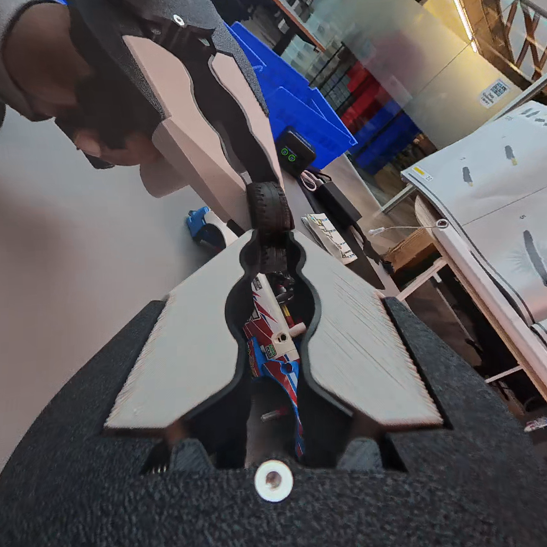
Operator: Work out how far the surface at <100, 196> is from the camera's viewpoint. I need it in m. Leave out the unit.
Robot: 0.287
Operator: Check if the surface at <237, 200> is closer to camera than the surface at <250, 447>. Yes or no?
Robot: Yes.
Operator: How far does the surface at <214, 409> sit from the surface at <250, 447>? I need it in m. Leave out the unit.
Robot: 0.202
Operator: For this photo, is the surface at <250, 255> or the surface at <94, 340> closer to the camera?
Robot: surface at <250, 255>
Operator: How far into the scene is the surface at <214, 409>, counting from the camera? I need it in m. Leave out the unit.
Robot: 0.068
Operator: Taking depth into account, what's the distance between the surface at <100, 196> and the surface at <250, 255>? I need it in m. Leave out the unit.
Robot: 0.225
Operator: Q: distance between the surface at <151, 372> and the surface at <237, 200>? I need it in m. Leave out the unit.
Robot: 0.100
